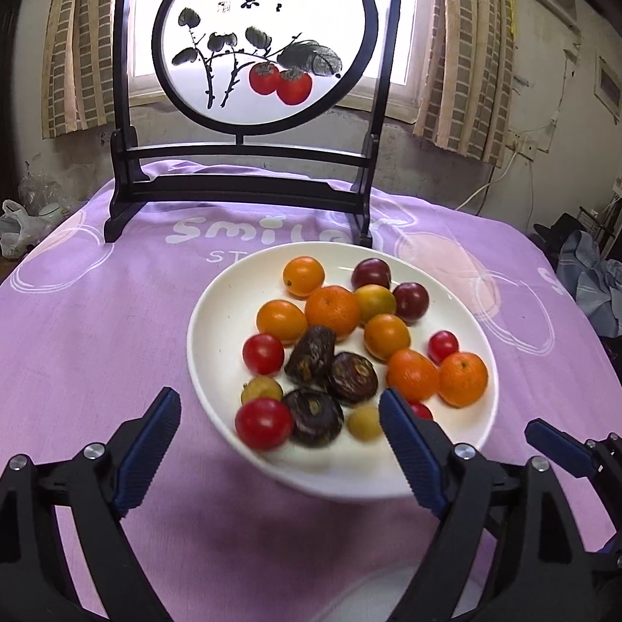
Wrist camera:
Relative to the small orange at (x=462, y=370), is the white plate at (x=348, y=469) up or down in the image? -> down
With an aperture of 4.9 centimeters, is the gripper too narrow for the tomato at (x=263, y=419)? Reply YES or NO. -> NO
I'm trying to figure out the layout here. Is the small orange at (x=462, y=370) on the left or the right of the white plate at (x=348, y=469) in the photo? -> right
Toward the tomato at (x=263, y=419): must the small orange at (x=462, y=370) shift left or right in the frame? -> left
